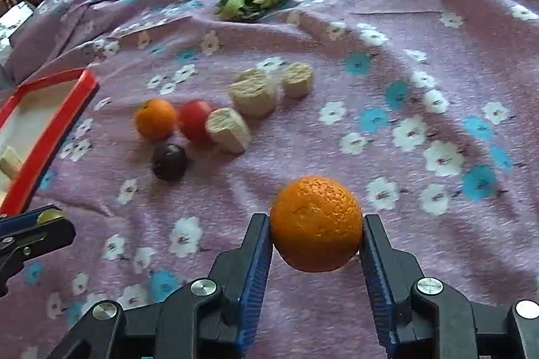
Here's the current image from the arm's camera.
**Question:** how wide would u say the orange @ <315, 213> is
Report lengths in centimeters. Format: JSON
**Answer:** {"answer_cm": 3}

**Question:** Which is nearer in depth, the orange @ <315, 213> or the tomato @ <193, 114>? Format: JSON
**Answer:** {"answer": "orange"}

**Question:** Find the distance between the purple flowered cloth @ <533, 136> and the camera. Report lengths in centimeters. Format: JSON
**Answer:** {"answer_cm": 18}

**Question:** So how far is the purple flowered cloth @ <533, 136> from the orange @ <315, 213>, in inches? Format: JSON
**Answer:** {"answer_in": 6}

